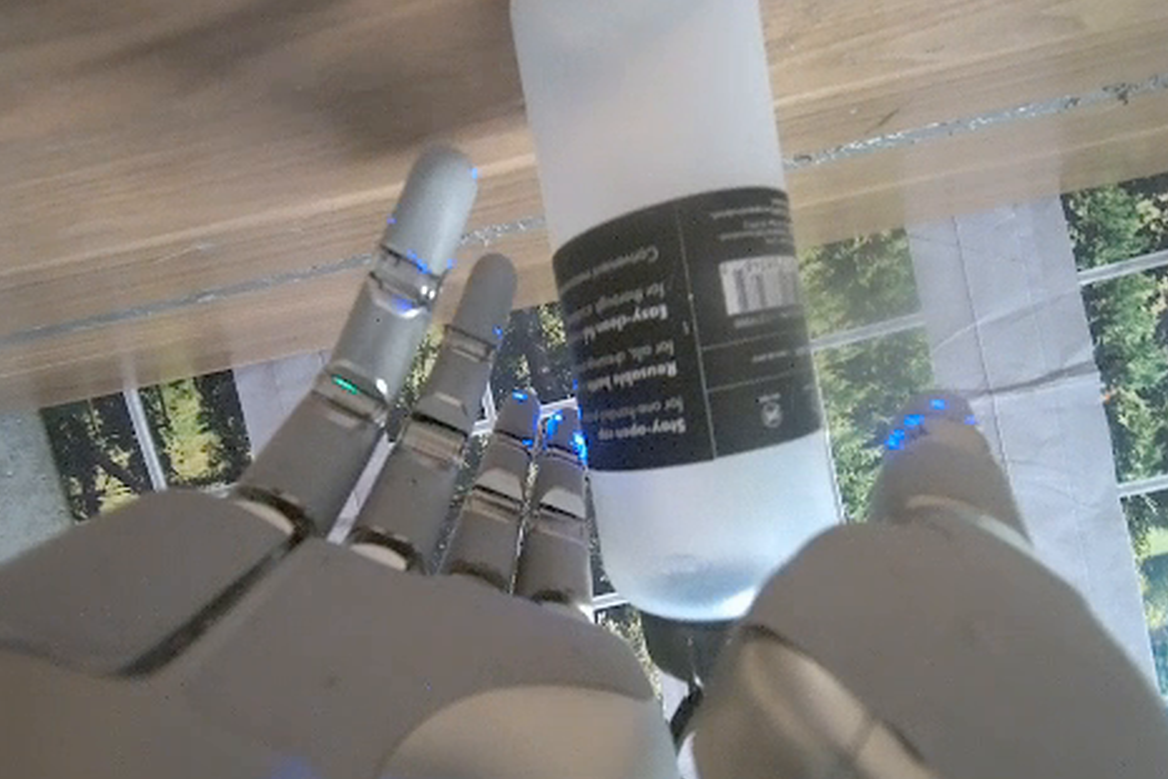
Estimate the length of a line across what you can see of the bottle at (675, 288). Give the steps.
True size ≈ 5.3 cm
Edges: (560, 306), (798, 269)
Size in the image = √((798 - 560)² + (306 - 269)²) = 241 px
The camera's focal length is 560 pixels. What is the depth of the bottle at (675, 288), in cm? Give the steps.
Depth = focal length × true size / size in the image = 560 × 5.3 / 241 = 12.3 cm
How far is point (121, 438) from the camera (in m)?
0.626
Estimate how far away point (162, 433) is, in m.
0.622
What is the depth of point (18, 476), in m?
0.599
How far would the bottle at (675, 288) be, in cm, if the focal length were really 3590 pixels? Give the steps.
Depth = focal length × true size / size in the image = 3590 × 5.3 / 241 = 79.0 cm
